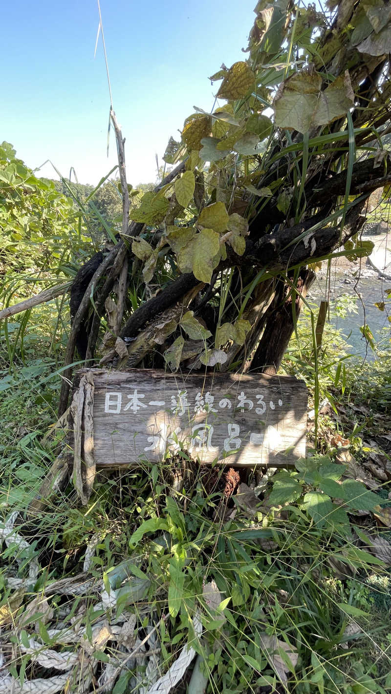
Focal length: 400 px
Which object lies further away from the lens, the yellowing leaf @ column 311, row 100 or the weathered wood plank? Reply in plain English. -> I'd go with the weathered wood plank.
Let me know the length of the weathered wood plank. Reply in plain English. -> Probably 622 mm.
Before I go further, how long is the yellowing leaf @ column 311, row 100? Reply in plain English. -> Somewhere around 162 mm.
